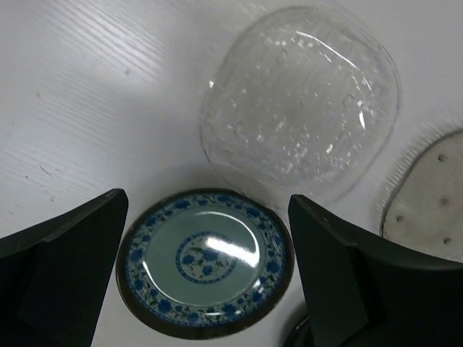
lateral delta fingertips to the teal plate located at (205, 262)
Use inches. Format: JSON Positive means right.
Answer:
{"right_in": -0.2}
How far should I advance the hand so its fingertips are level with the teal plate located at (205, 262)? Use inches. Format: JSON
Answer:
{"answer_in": 1.1}
